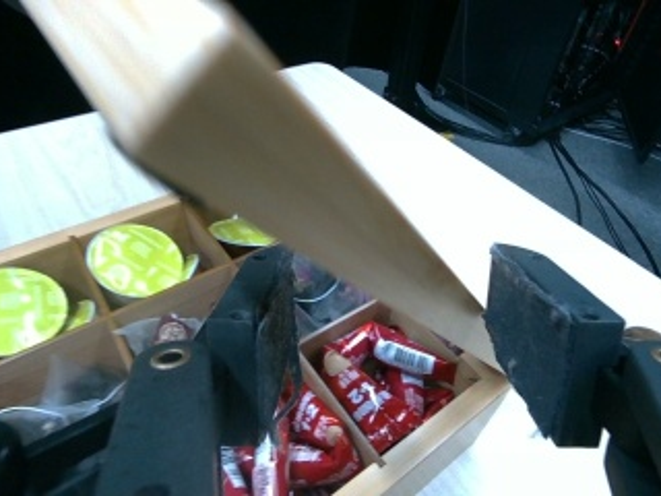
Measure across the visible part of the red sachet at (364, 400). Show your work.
Physical span ≈ 5.2 cm
Endpoints: (324, 360), (400, 436)
Apparent span = √((400 - 324)² + (436 - 360)²) = 107 px
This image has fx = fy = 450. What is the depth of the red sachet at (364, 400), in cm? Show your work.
Depth = focal length · physical span / apparent span = 450 · 5.2 / 107 = 21.9 cm
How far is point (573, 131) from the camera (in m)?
1.874
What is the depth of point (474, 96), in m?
1.749
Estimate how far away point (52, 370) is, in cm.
22.4
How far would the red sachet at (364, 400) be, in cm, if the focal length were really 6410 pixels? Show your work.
Depth = focal length · physical span / apparent span = 6410 · 5.2 / 107 = 311.5 cm
